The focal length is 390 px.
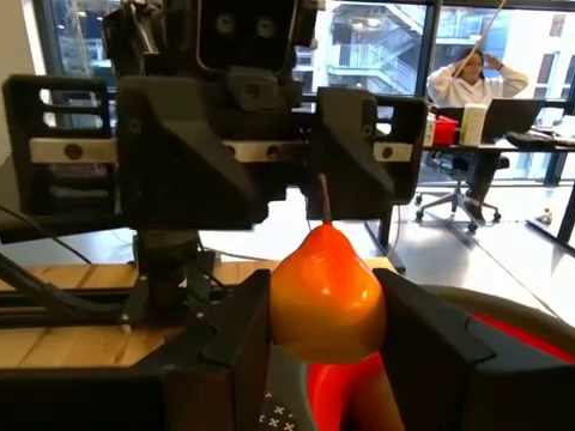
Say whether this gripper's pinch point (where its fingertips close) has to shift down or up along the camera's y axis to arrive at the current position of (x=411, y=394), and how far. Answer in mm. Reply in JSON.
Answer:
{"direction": "down", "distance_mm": 19}

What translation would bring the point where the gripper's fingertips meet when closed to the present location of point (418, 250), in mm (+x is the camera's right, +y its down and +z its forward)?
(918, 231, 2626)

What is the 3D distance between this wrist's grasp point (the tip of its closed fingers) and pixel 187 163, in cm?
5.8

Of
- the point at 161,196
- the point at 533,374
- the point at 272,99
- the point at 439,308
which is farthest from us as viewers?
the point at 272,99

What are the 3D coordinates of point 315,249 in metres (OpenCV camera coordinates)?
(0.007, 0.008, 0.095)

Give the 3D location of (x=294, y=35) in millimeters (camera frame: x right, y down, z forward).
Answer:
(3, -85, 183)

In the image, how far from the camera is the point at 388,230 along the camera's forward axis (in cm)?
271.4

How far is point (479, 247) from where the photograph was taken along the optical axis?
279.9 centimetres

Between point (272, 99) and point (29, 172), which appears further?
point (272, 99)

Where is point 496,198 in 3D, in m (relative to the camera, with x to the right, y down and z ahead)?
(1.957, -0.163, 3.591)

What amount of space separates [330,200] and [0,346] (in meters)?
0.597

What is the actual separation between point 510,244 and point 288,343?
10.538ft

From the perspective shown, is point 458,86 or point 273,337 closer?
point 273,337

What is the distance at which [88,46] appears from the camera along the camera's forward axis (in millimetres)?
3255

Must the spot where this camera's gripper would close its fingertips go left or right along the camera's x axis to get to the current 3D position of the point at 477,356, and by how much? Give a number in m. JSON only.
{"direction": "right", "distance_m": 0.018}

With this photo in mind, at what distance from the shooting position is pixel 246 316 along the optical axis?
2.94 inches

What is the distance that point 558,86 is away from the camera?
3.696 metres

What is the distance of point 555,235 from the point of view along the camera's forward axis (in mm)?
2892

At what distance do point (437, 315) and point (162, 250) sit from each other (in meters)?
0.513

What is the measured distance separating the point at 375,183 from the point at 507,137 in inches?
102.83

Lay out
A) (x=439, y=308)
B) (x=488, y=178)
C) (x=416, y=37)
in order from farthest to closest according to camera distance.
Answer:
(x=416, y=37) → (x=488, y=178) → (x=439, y=308)

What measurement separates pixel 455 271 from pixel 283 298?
2.638 m

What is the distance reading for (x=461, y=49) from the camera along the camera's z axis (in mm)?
3506

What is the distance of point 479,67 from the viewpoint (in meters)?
2.591

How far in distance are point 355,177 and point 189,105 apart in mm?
65

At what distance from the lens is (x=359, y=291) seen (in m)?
0.088

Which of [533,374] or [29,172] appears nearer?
[533,374]
